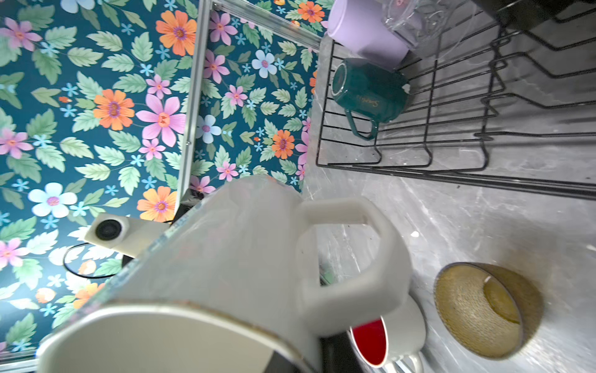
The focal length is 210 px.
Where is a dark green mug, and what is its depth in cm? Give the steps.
Position in the image: (371, 91)
Endpoints: (332, 86), (400, 113)
Size in the image = √((400 − 332)² + (113 − 86)²) = 73 px
Real size ≈ 12.1 cm
Depth = focal length × real size ÷ size in the image = 210 × 12.1 ÷ 73 = 34.8 cm
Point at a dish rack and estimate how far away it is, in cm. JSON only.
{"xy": [493, 125], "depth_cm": 25.7}
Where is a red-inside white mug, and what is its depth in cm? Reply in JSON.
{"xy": [388, 339], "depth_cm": 26.8}
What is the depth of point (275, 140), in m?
0.802
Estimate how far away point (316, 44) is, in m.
0.811
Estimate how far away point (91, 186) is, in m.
0.592
